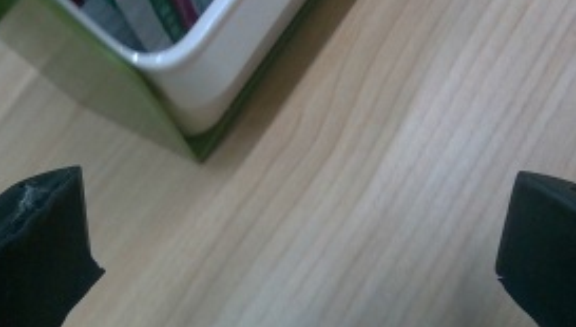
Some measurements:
### How far from the camera would you say point x=220, y=39 is? Use inches. Digits only.
5.1

### What's the depth to point x=566, y=117? Use inches. Digits only.
5.4

### Point x=412, y=77 from point x=142, y=243, distance? Use inches. Digits only.
4.8

